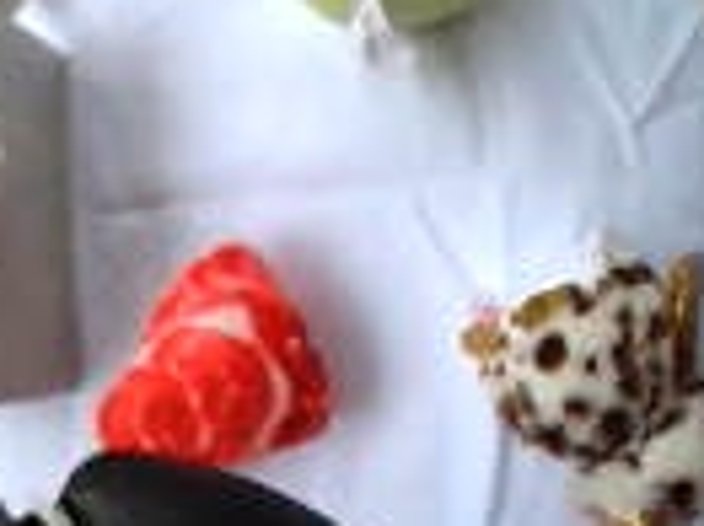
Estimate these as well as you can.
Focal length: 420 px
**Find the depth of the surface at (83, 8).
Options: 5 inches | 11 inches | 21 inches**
11 inches

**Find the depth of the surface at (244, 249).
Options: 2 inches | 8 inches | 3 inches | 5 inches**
8 inches

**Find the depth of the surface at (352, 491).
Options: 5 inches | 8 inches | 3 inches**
8 inches

